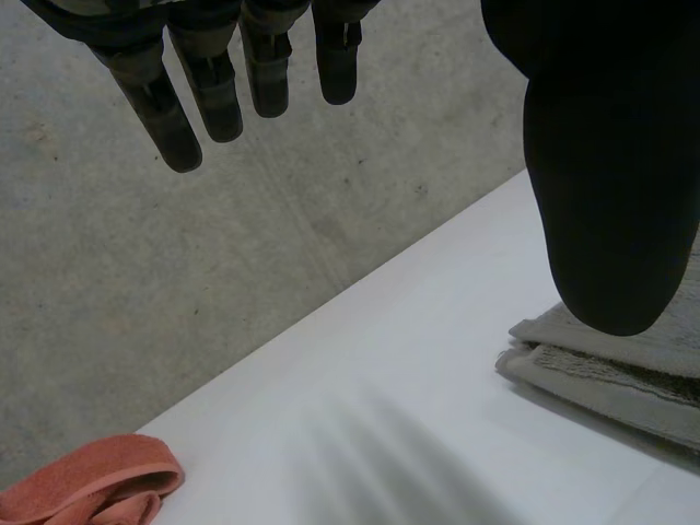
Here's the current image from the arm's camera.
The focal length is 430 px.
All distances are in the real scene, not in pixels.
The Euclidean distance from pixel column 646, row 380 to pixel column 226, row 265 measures 54.6 cm.
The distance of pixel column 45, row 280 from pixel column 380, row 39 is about 61.9 cm.
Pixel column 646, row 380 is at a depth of 23.8 cm.
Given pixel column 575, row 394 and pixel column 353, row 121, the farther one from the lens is pixel column 353, row 121.
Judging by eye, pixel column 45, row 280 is 57.1 cm from the camera.
